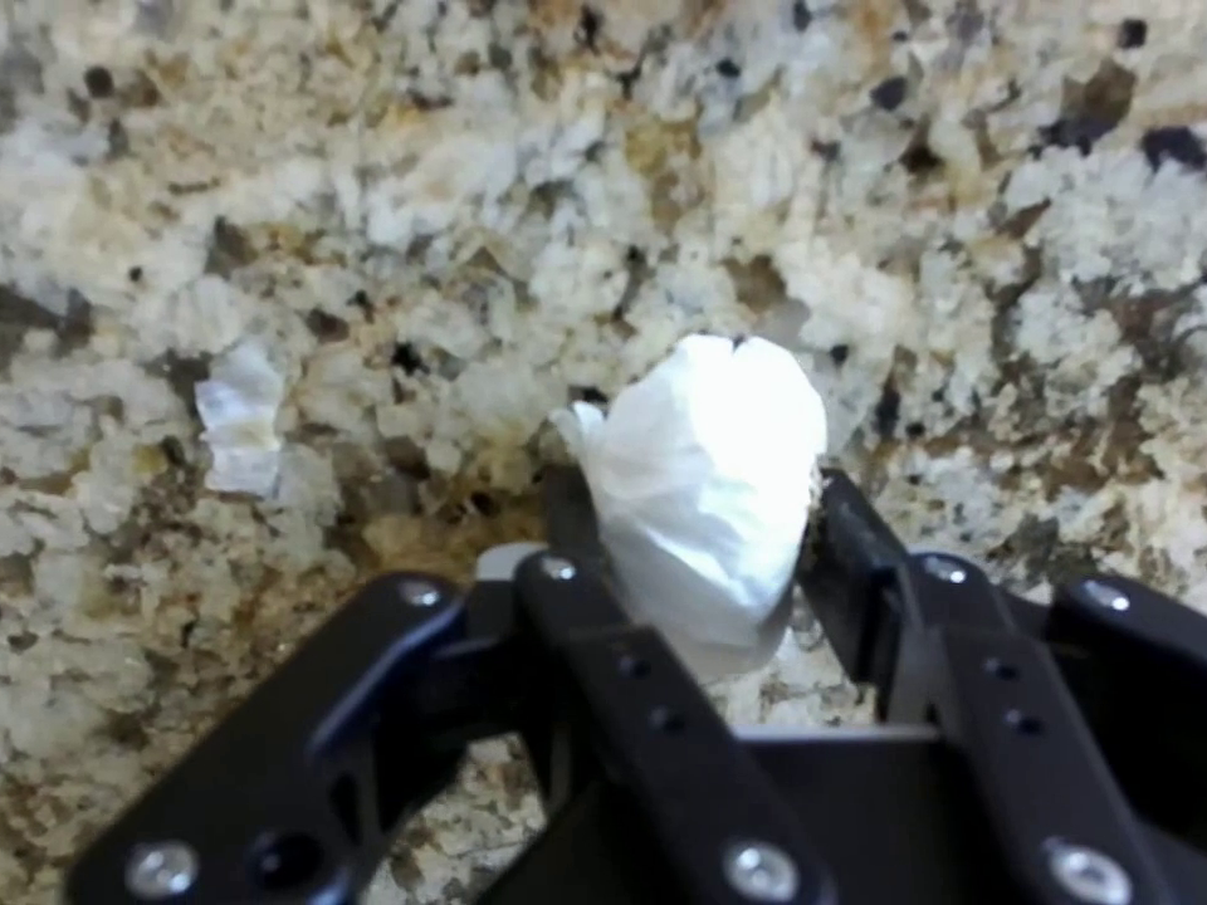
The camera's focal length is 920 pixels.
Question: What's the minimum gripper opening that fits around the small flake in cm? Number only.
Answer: 1.4

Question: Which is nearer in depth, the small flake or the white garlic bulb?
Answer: white garlic bulb

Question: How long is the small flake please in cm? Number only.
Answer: 2.8

